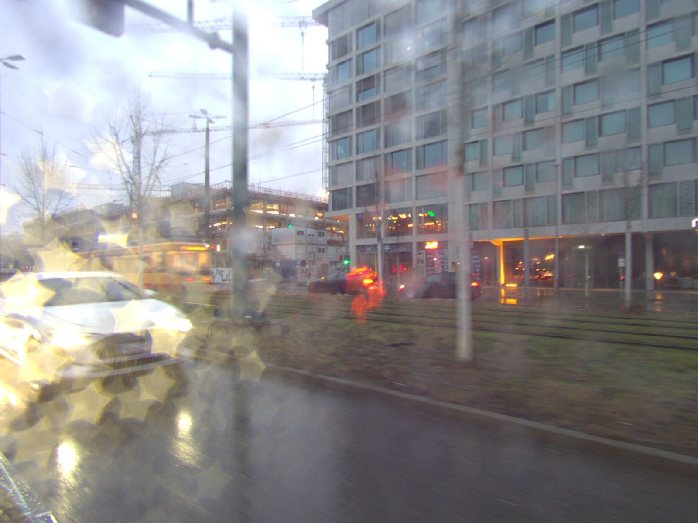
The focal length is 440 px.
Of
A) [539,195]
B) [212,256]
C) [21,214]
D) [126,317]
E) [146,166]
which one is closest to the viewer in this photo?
[126,317]

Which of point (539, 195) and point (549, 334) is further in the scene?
point (539, 195)

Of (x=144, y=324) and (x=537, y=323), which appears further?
(x=537, y=323)

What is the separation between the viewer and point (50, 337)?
5581 millimetres

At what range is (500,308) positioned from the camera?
1450 cm

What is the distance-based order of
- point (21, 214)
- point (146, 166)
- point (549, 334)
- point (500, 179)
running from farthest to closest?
1. point (500, 179)
2. point (21, 214)
3. point (146, 166)
4. point (549, 334)

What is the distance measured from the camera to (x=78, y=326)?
19.0 feet

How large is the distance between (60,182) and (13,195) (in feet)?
6.04

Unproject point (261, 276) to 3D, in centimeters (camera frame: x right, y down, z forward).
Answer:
(-1326, 233, 6657)

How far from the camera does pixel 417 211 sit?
46152mm

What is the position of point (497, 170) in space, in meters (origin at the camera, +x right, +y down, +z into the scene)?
(13.06, -7.82, 38.11)

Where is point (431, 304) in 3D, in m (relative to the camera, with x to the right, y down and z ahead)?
(3.15, 1.59, 16.50)

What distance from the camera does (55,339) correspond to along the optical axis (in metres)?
5.68

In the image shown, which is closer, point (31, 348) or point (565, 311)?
point (31, 348)

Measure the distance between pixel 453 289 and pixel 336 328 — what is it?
12.1m

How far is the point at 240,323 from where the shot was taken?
8340 millimetres

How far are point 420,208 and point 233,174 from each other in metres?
38.7

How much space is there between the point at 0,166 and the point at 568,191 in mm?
37281

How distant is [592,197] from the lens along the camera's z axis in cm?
3314

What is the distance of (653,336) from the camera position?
25.8 ft

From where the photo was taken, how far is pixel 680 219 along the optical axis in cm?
2935

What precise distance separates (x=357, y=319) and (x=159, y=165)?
285 inches

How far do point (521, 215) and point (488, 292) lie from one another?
738 inches
